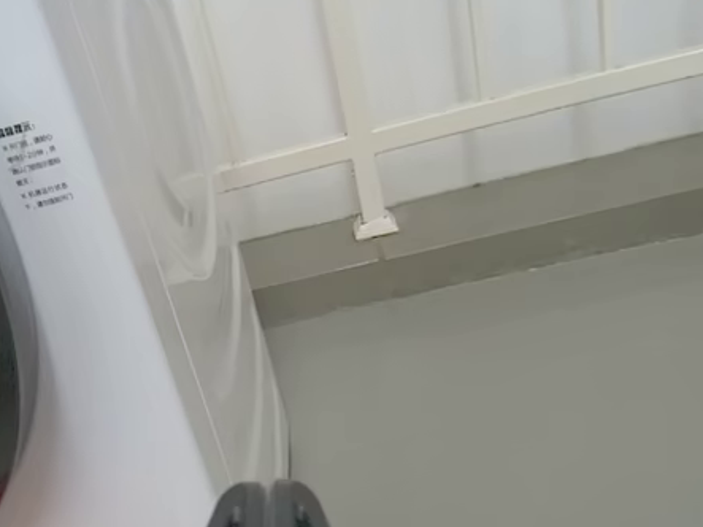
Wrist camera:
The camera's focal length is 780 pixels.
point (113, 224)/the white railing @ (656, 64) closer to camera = point (113, 224)
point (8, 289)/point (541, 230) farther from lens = point (541, 230)
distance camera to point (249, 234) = 1.53 m
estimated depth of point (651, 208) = 1.34 m
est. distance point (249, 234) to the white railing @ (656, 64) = 0.73 m
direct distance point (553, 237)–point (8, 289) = 1.05 m
